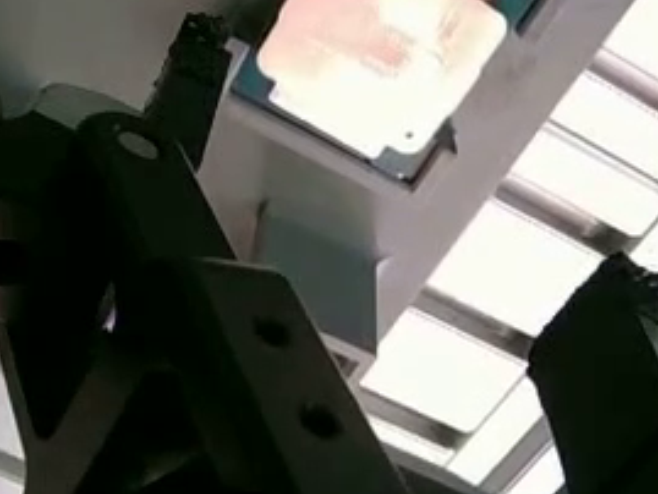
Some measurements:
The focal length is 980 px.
[INFO] point 473,243 camera distance (centimetres): 26
[INFO] point 145,231 distance from viewpoint (centimetres): 10
[INFO] depth to point 64,6 (centimetres): 22
[INFO] depth diff point 282,84 - point 593,399 (centimetres): 7
